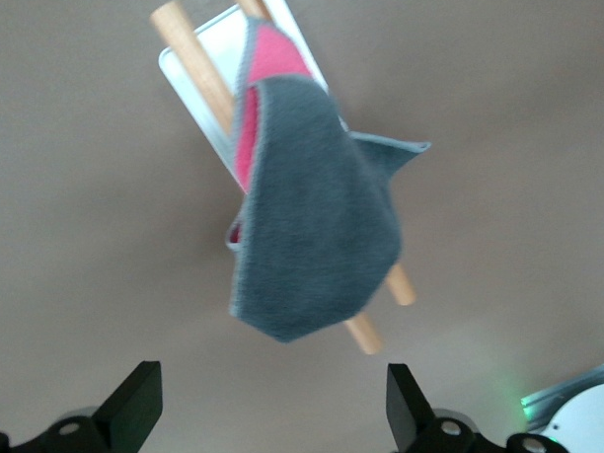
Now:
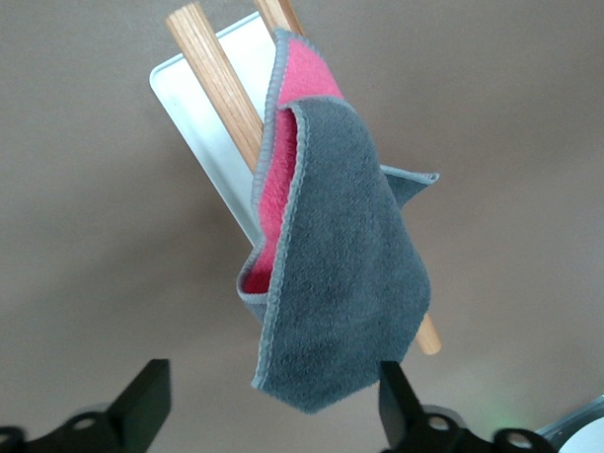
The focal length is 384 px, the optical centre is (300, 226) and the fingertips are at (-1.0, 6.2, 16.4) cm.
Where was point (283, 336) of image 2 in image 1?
[253, 274]
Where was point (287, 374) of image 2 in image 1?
[259, 306]
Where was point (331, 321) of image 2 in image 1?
[296, 264]
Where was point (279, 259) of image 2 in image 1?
[249, 210]
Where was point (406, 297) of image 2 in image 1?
[372, 250]
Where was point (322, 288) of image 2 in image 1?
[287, 236]
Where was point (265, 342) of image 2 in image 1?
[238, 278]
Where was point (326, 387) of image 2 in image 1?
[295, 320]
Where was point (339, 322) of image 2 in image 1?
[303, 265]
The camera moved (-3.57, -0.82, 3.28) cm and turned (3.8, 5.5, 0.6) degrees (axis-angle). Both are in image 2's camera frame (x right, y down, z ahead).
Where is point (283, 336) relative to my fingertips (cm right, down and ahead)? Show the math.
Match in image 1: (253, 274)
Lens distortion: small
With the camera's turn undone = (253, 274) rotated by (-3.8, -5.5, -0.6) degrees = (215, 302)
Parallax in x = 215 − 283 = -68 px
Pixels from centre = 215 − 300 = -85 px
Depth = (focal length × move right − pixels from centre × move ahead) ÷ parallax = (384 × (-3.57) − (-85) × 3.28) ÷ (-68) = (-1370.88 − (-278.8)) ÷ (-68) = -1092.08 ÷ (-68) = 16.1 cm
Right of the camera = (x − centre x) × depth ÷ focal length = (283 − 300) × 16.1 ÷ 384 = -0.7 cm
Down from the camera = (y − centre y) × depth ÷ focal length = (336 − 226) × 16.1 ÷ 384 = 4.6 cm
Offset = (right, down, depth) − fingertips = (-0.7, 4.6, 16.1) − (-1.0, 6.2, 16.4) = (0.3, -1.6, -0.3) cm
Is that point where the fingertips would close? maybe
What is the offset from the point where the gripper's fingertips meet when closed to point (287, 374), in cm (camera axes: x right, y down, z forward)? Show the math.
Match in image 1: (259, 306)
Lens distortion: small
With the camera's turn undone = (259, 306) rotated by (-3.8, -5.5, -0.6) degrees = (221, 335)
Parallax in x = 221 − 287 = -66 px
Pixels from centre = 221 − 300 = -79 px
Depth = (focal length × move right − pixels from centre × move ahead) ÷ parallax = (384 × (-3.57) − (-79) × 3.28) ÷ (-66) = (-1370.88 − (-259.12)) ÷ (-66) = -1111.76 ÷ (-66) = 16.8 cm
Right of the camera = (x − centre x) × depth ÷ focal length = (287 − 300) × 16.8 ÷ 384 = -0.6 cm
Down from the camera = (y − centre y) × depth ÷ focal length = (374 − 226) × 16.8 ÷ 384 = 6.5 cm
Offset = (right, down, depth) − fingertips = (-0.6, 6.5, 16.8) − (-1.0, 6.2, 16.4) = (0.4, 0.3, 0.4) cm
Is that point where the fingertips would close? yes
